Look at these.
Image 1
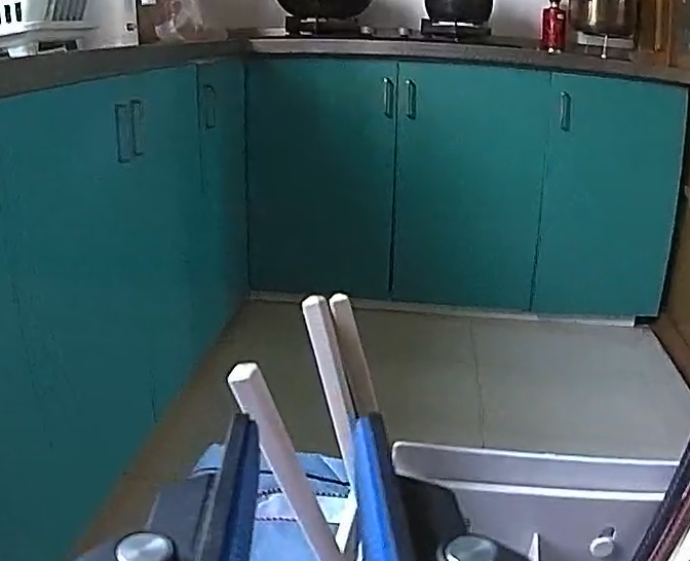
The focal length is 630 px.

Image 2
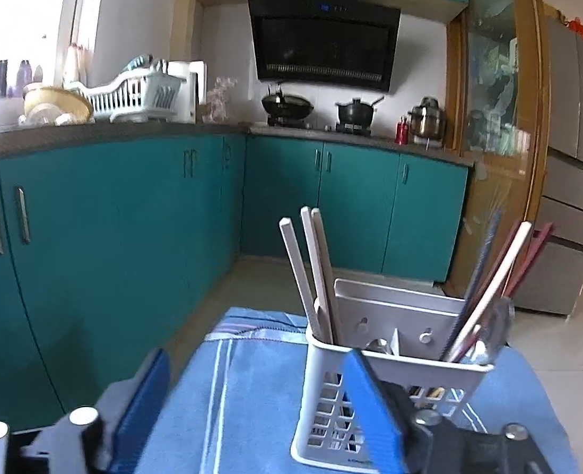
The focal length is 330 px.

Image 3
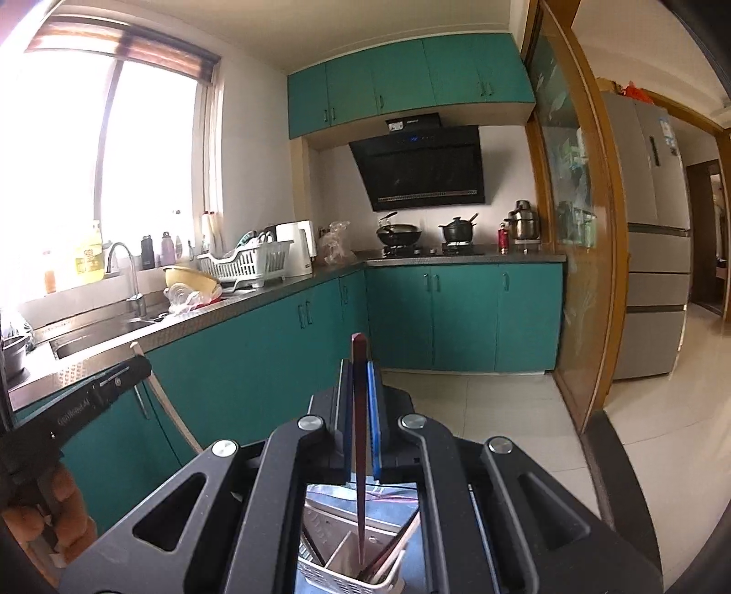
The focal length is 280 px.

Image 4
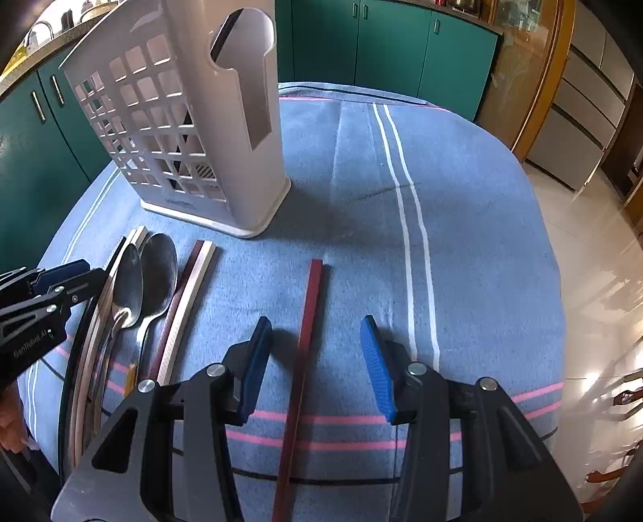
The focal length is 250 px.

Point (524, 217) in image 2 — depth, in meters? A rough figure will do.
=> Looking through the camera, point (524, 217) in image 2 is about 1.1 meters away.
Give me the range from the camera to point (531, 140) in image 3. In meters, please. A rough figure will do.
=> The photo places point (531, 140) in image 3 at a depth of 1.6 meters.
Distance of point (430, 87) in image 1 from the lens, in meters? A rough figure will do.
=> From the lens, point (430, 87) in image 1 is about 1.6 meters away.
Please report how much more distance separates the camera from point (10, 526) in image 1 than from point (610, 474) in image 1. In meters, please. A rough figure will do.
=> The camera's distance to point (10, 526) in image 1 is greater than its distance to point (610, 474) in image 1 by 0.5 meters.
